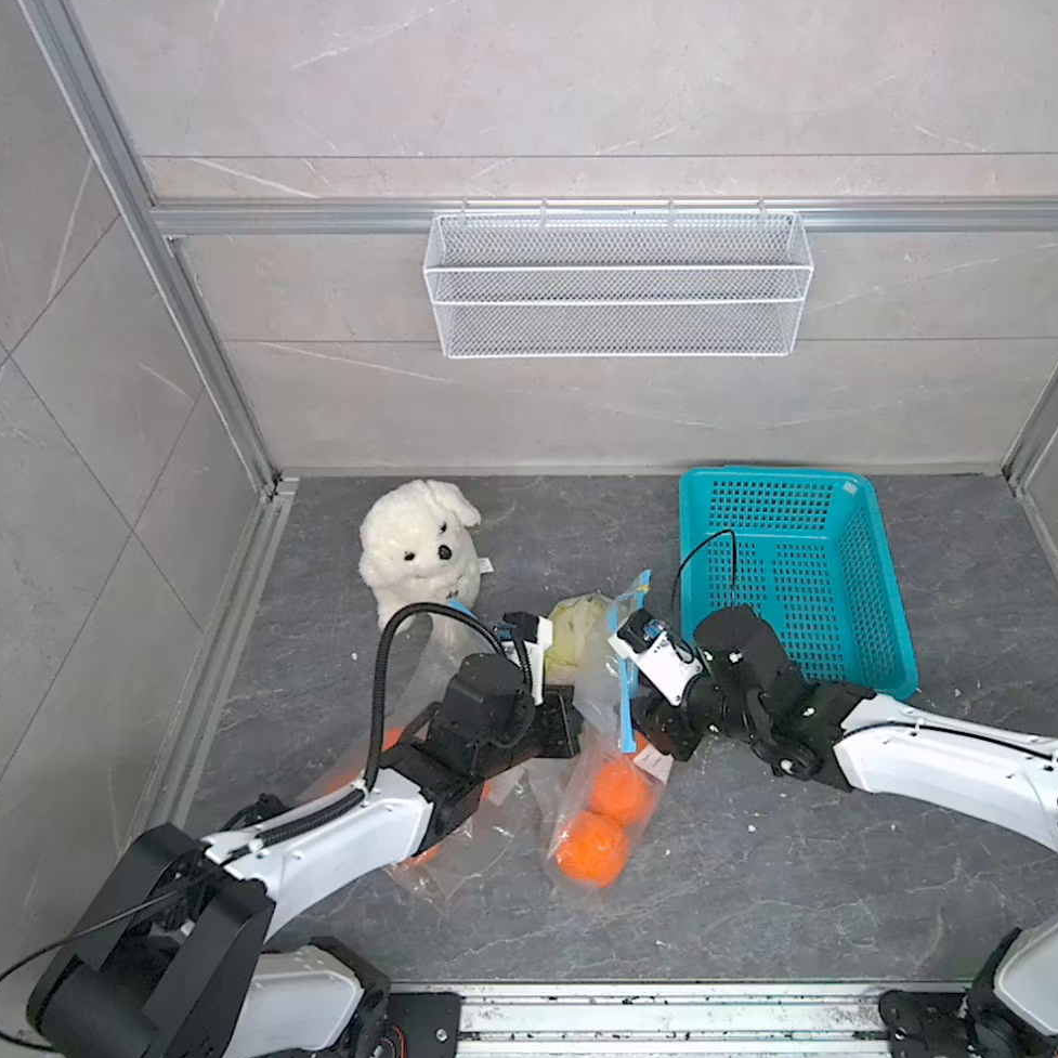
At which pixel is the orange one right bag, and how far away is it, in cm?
(616, 794), 83.9 cm
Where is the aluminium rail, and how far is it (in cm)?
(513, 1035), 76.2 cm
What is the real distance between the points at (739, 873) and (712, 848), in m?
0.04
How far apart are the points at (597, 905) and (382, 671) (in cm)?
36.2
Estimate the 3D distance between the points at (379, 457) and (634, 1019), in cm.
86.1
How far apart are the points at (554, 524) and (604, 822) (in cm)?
46.8
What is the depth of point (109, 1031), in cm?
41.8
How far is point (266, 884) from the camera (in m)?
0.46
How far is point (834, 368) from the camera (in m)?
1.13
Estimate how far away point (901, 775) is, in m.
0.58
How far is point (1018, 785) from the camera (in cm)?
49.7
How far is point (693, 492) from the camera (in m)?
1.08
